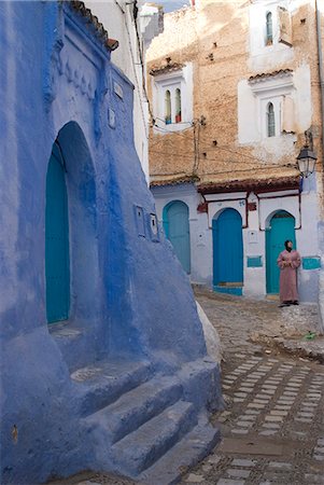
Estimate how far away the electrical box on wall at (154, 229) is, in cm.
626.2
